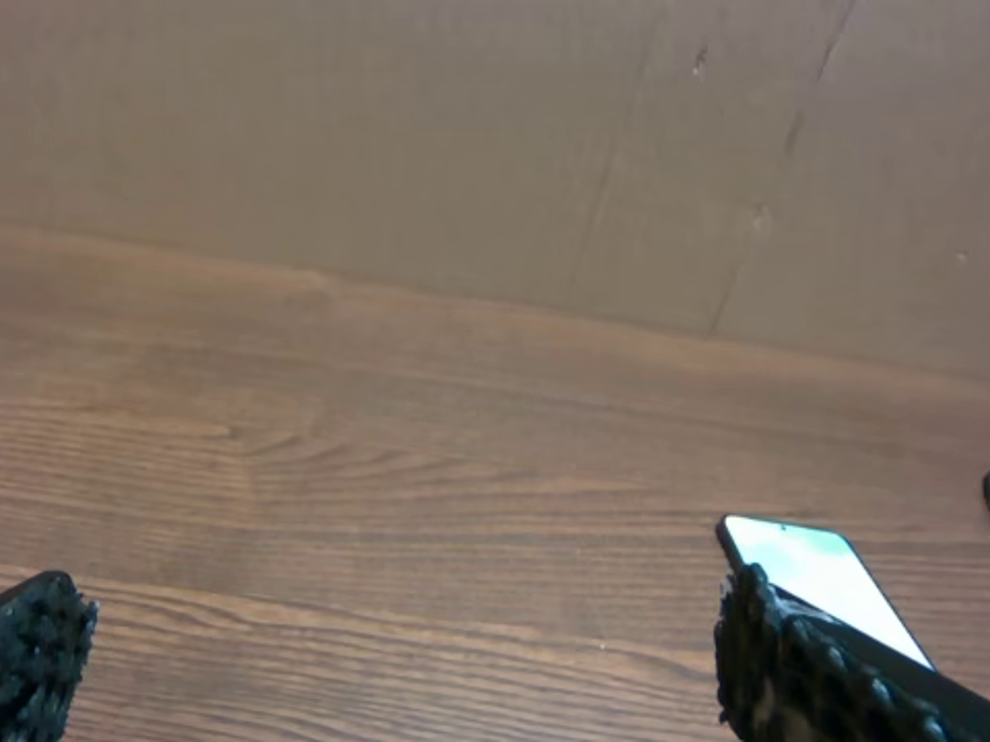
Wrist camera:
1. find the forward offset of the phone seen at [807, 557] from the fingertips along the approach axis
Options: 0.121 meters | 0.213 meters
0.213 meters
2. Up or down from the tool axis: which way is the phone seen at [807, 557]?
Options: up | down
down
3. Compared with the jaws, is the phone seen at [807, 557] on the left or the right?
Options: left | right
right
